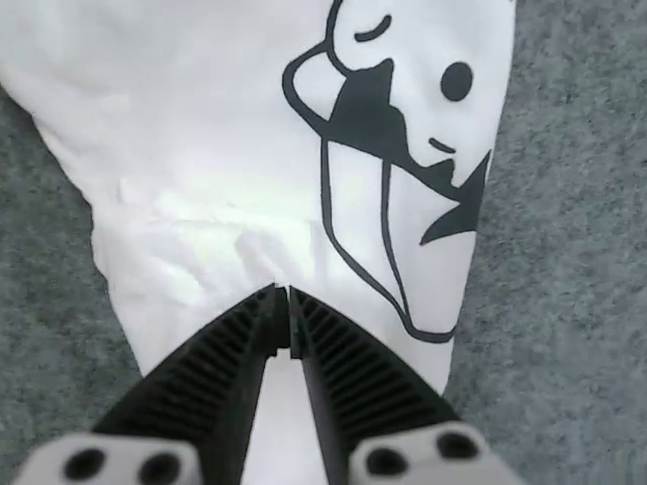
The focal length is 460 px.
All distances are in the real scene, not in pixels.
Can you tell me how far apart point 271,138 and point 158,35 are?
4.4cm

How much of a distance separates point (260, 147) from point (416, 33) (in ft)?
0.194

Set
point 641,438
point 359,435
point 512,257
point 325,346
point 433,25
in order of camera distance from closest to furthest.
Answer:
point 359,435, point 325,346, point 433,25, point 512,257, point 641,438

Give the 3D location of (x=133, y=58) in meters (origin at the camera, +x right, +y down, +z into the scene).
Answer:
(-0.054, -0.052, 0.135)

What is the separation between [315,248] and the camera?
16.3 centimetres

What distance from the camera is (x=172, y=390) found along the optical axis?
0.091 meters

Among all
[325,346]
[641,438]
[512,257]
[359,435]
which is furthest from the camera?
[641,438]

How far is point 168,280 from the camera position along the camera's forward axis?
0.158 m

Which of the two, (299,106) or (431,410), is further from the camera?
(299,106)

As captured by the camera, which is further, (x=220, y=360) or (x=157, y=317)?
(x=157, y=317)

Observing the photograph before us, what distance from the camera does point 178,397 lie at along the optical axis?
0.089 metres

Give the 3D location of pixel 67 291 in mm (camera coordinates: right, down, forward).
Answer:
(-90, 20, 166)

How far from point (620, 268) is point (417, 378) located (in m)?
0.138

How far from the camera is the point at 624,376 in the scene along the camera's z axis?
0.209 meters

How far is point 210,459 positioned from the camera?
0.077 metres

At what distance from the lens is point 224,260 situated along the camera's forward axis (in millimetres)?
159

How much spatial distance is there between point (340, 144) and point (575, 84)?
83mm

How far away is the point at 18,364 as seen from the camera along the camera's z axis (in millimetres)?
176

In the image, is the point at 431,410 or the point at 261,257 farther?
the point at 261,257

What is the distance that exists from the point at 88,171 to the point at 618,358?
0.744 feet

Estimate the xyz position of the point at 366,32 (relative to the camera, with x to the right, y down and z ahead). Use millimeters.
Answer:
(15, -61, 138)

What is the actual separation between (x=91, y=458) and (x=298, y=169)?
0.104m

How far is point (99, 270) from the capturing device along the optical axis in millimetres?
164
